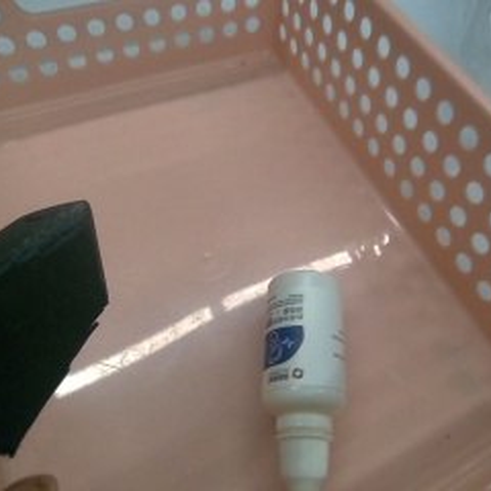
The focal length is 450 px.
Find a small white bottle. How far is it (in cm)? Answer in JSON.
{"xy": [301, 346], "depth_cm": 15.9}
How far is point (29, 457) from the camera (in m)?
0.159
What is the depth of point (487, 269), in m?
0.182
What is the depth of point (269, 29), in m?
0.278
